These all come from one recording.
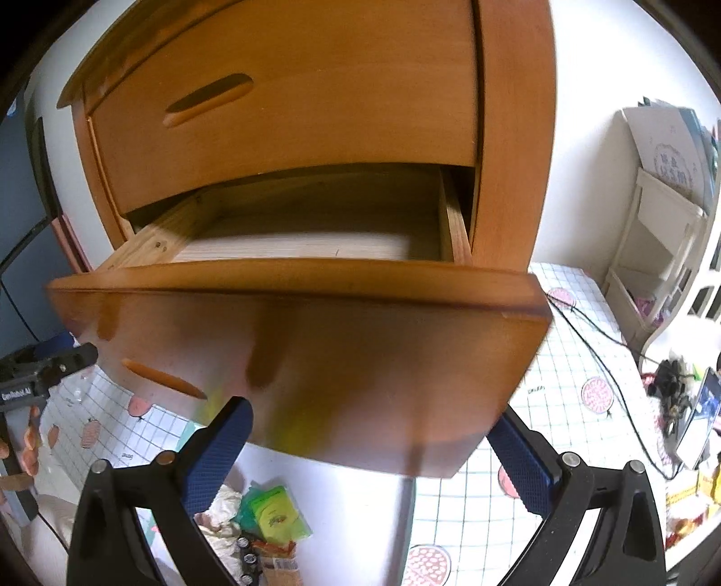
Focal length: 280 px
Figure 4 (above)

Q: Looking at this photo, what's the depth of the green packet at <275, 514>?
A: 0.229 m
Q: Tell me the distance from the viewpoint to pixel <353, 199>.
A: 0.339 m
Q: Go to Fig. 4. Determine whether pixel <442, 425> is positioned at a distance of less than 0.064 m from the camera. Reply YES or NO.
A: NO
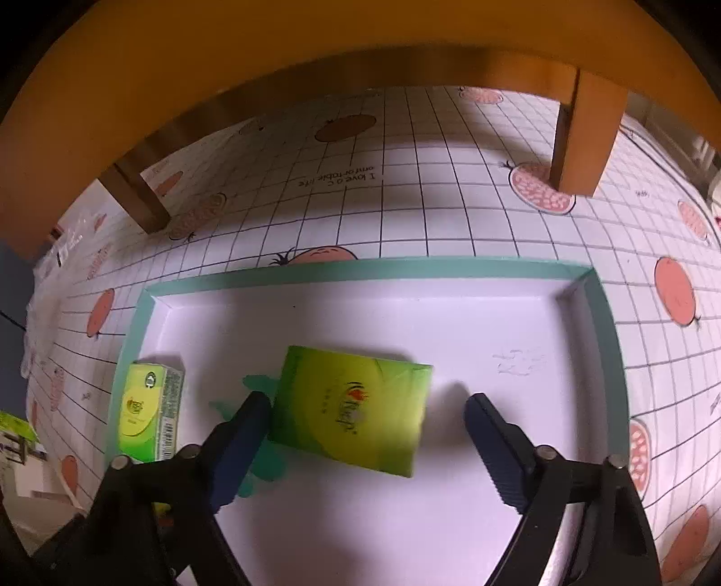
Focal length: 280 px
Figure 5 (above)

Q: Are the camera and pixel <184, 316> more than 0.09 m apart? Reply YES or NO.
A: YES
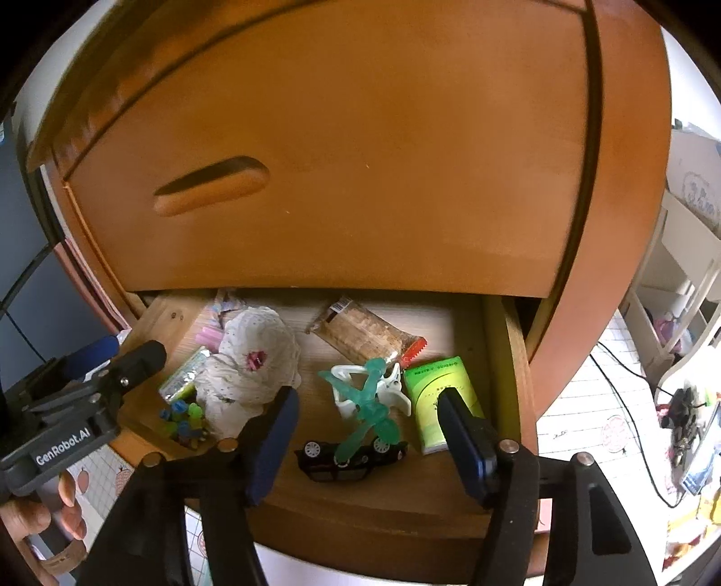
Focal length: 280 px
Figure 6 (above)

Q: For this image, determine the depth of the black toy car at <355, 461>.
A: 0.154 m
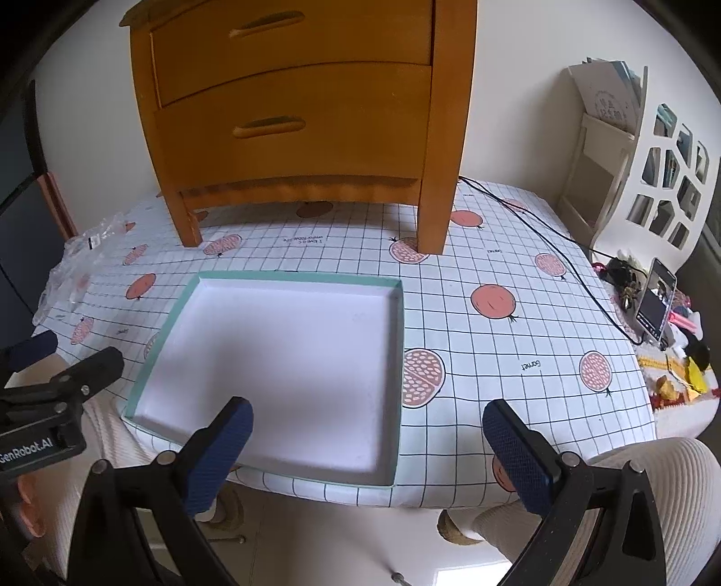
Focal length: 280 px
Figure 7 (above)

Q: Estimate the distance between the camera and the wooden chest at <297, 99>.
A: 0.252 m
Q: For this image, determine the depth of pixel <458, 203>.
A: 0.563 m
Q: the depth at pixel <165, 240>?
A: 0.482 m
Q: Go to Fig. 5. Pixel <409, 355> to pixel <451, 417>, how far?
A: 0.037 m
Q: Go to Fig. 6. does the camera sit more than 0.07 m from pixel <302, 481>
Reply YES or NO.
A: YES
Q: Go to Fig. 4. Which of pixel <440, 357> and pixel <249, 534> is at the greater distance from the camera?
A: pixel <249, 534>
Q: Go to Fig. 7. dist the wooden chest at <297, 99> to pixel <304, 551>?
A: 1.036 m
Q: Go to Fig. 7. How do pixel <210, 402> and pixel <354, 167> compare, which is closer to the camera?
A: pixel <210, 402>
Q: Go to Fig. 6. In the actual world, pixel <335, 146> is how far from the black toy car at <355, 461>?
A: 0.170 m
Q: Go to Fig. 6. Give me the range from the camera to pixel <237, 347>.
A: 0.219 m
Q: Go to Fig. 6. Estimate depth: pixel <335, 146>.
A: 0.098 m
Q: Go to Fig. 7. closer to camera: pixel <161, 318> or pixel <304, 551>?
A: pixel <161, 318>
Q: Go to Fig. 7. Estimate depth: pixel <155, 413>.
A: 0.242 m
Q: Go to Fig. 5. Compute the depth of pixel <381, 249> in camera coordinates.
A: 0.170 m
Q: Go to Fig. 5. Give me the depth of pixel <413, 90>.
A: 0.291 m
